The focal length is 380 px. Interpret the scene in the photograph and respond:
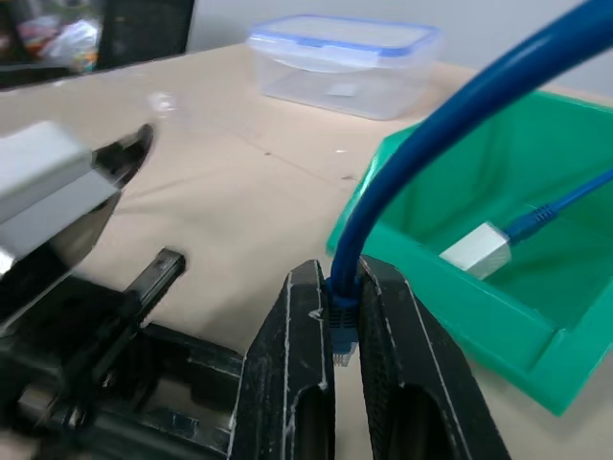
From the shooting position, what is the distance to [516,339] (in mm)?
130

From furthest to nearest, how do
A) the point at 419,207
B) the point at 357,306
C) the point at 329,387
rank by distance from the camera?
the point at 419,207 → the point at 357,306 → the point at 329,387

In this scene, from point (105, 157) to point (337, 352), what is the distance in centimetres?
9.0

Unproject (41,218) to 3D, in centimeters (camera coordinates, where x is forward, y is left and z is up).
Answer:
(8.7, 6.1, 0.3)

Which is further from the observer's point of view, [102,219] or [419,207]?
[419,207]

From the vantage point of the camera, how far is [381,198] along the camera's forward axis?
6.6 cm

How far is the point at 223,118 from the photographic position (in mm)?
390

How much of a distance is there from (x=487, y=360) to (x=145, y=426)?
11.7 cm

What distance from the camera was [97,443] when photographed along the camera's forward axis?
0.367 feet

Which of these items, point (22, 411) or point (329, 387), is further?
point (22, 411)

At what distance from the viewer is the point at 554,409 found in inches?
4.70

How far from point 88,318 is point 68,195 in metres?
0.049

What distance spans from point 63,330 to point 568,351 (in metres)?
0.161

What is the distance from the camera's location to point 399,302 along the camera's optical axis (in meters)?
0.072

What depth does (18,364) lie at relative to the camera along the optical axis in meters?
0.105

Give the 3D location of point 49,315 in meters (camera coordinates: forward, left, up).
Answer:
(0.117, 0.079, -0.027)

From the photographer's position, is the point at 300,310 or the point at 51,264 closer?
the point at 300,310

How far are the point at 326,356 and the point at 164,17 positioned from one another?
99.6 cm

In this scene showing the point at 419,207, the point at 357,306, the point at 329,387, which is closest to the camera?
the point at 329,387

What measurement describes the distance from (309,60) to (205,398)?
376 millimetres

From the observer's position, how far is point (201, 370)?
0.138 m

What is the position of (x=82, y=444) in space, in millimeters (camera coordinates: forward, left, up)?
(111, 66, -64)

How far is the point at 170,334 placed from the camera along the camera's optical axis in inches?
5.59
